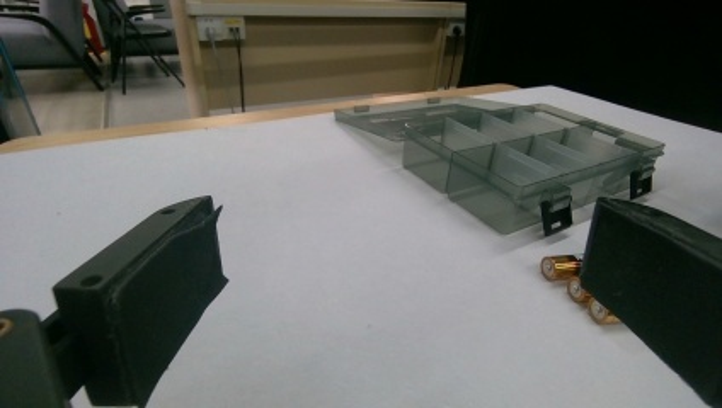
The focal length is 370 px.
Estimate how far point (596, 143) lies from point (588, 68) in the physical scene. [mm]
657mm

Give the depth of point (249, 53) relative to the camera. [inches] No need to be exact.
54in

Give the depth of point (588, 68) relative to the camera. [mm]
844mm

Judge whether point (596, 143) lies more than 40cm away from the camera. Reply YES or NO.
NO

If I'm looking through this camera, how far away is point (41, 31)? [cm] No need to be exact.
250cm

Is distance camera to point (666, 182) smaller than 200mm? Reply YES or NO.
NO

